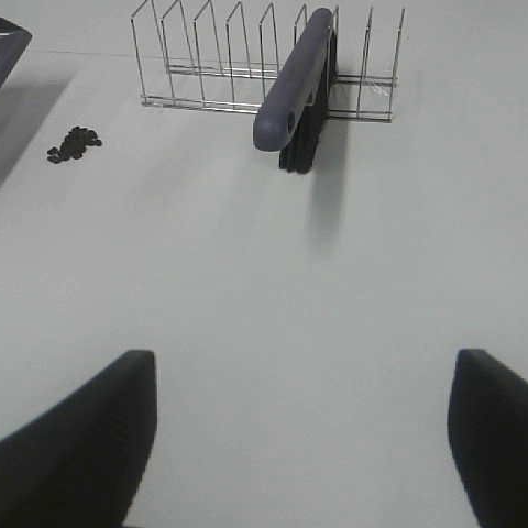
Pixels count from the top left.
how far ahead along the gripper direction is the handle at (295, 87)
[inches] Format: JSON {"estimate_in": 14.3}
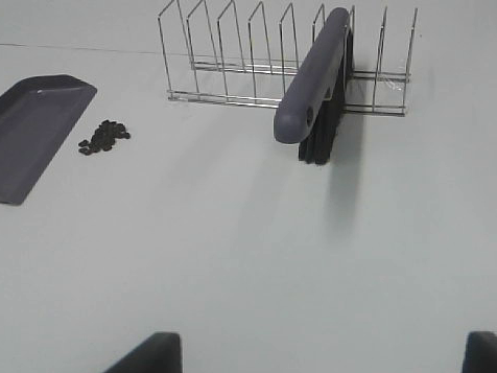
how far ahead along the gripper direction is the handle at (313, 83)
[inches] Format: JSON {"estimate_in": 14.3}
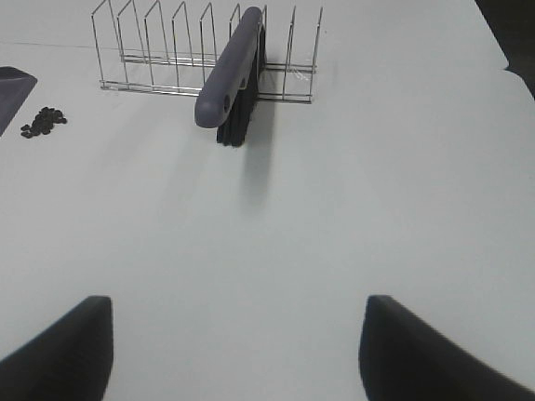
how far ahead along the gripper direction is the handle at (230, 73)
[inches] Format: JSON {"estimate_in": 14.3}
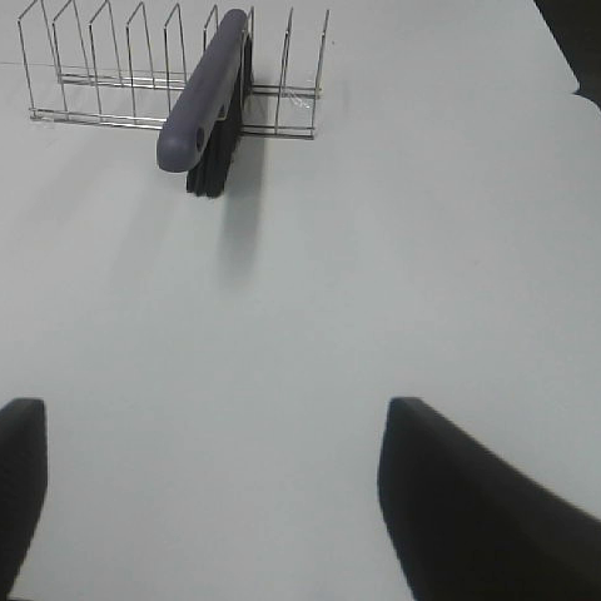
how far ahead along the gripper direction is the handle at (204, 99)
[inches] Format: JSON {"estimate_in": 14.3}
